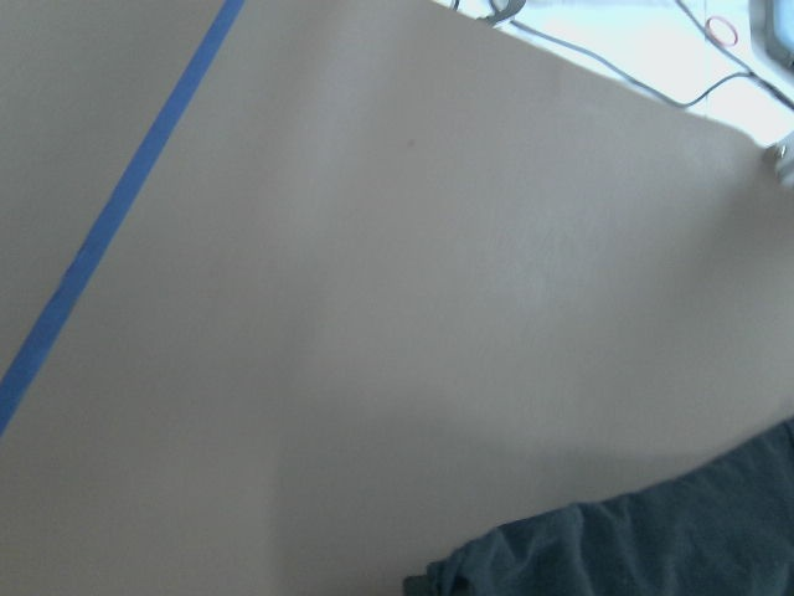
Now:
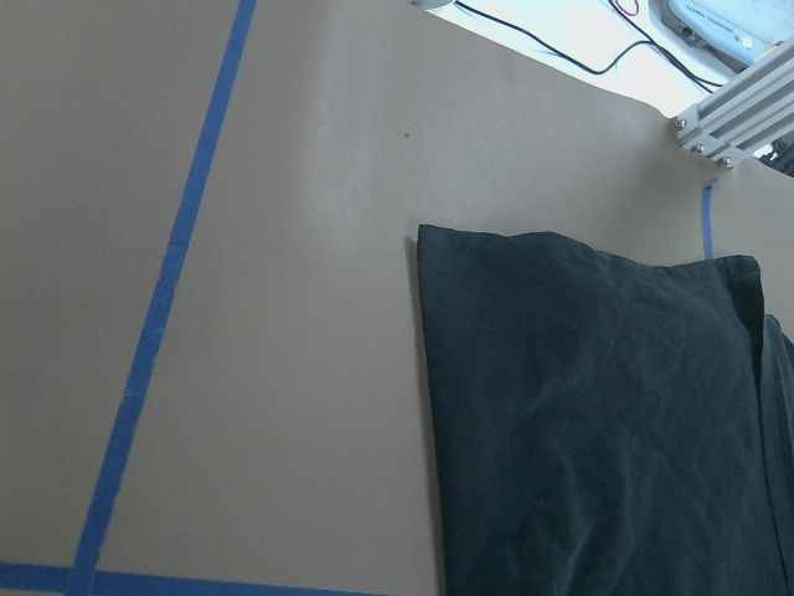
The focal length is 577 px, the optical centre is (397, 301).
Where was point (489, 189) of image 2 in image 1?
[513, 214]
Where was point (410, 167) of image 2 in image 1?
[410, 181]
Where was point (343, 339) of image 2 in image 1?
[285, 386]
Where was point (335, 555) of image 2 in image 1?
out of view
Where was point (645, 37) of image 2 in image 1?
[745, 69]
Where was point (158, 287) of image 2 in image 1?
[53, 300]
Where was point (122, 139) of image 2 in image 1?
[52, 127]
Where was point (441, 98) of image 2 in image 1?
[462, 106]
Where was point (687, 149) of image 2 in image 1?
[788, 183]
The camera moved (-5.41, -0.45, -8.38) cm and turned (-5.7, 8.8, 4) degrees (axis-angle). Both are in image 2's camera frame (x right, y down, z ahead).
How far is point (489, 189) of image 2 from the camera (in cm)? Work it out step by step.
Match in image 1: (513, 214)
Lens distortion: small
Corrected for the turn = (513, 214) rotated by (5.7, -8.8, -4) degrees = (416, 151)
Parallax in x = 416 − 489 = -73 px
Pixels from centre = 416 − 397 = 19 px
Depth = (focal length × move right − pixels from centre × move ahead) / parallax = (577 × (-5.41) − 19 × (-8.38)) / (-73) = (-3121.57 − (-159.22)) / (-73) = -2962.35 / (-73) = 40.6 cm
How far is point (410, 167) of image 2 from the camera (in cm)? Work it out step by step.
Match in image 1: (410, 181)
Lens distortion: small
Corrected for the turn = (410, 181) rotated by (5.7, -8.8, -4) degrees = (309, 121)
Parallax in x = 309 − 410 = -101 px
Pixels from centre = 309 − 397 = -88 px
Depth = (focal length × move right − pixels from centre × move ahead) / parallax = (577 × (-5.41) − (-88) × (-8.38)) / (-101) = (-3121.57 − 737.44) / (-101) = -3859.01 / (-101) = 38.2 cm
